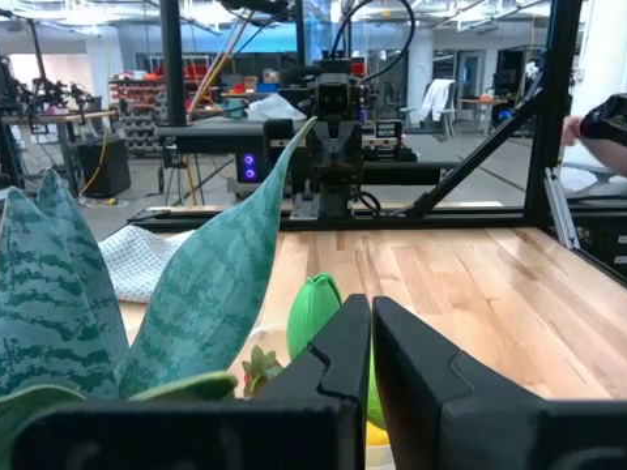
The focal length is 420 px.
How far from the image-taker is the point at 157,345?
0.144 metres

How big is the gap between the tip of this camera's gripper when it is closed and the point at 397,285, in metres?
0.397

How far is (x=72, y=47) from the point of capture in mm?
4334

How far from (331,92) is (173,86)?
58.8cm

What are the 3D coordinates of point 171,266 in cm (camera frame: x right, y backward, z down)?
(-4.9, -14.9, 1.1)

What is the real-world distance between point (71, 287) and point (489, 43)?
4948mm

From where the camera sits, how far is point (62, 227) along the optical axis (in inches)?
6.32

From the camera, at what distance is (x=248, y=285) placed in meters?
0.135

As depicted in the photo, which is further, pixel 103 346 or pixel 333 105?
pixel 333 105

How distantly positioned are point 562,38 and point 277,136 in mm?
437

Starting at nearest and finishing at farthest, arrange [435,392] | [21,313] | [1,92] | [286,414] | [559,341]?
[286,414] < [435,392] < [21,313] < [559,341] < [1,92]

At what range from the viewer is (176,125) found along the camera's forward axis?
1032mm

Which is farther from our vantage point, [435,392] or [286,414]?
[435,392]

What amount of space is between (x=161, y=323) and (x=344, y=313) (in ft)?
0.262

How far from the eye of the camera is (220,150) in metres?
1.039

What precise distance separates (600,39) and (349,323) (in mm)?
3943

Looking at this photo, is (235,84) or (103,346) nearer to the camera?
(103,346)

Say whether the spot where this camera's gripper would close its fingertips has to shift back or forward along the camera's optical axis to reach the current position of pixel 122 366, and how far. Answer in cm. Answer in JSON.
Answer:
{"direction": "forward", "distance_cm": 4.5}

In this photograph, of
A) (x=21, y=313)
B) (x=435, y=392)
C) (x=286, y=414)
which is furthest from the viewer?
(x=21, y=313)

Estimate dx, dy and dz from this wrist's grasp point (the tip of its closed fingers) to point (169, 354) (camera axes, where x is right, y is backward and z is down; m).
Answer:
(-0.062, -0.032, 0.019)

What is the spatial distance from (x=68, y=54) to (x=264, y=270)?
5171mm

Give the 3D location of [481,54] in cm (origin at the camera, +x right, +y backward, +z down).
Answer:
(174.3, -430.5, -187.6)

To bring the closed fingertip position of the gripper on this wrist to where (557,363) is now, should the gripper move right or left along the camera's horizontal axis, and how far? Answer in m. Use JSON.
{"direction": "right", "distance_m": 0.198}

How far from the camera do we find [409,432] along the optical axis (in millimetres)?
70

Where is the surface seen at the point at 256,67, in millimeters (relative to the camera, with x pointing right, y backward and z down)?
(-539, -4076, -1605)

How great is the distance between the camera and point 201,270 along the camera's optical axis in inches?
5.57

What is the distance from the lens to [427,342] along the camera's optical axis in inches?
2.97
